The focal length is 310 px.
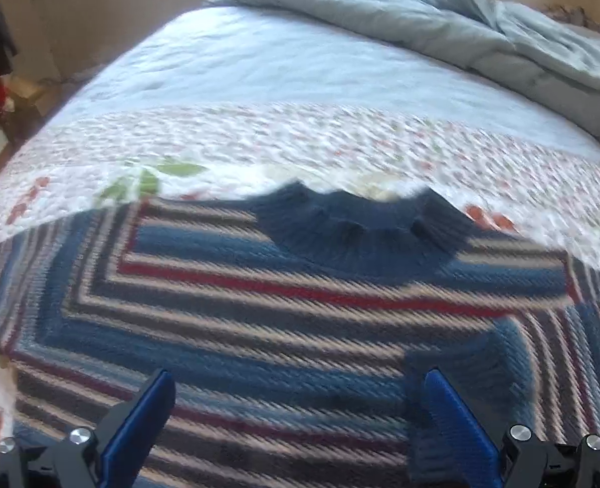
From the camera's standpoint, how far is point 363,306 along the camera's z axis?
7.99 inches

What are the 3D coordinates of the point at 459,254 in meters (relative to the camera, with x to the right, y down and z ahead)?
(0.129, 0.006, 0.225)

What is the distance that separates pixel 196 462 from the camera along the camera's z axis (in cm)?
14.1

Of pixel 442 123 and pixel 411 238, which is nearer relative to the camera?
pixel 411 238

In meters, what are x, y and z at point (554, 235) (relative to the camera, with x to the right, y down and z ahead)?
(0.275, -0.019, 0.248)

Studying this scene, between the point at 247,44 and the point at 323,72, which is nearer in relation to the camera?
the point at 323,72

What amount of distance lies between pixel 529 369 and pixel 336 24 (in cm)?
88.4

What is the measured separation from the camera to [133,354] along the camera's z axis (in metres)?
0.183

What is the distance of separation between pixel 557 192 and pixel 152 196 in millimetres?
485

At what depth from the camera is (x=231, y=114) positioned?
0.416 metres

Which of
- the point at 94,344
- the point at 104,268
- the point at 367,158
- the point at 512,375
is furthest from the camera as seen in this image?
the point at 367,158

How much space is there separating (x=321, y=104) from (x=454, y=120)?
0.650 feet

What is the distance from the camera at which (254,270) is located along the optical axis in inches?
8.87

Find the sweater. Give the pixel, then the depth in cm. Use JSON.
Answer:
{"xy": [251, 321], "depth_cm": 20.0}

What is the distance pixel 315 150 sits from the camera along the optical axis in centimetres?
34.0

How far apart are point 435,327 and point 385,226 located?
0.092 m

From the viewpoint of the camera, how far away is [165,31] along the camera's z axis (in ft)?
2.601

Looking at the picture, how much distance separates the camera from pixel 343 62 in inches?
21.16
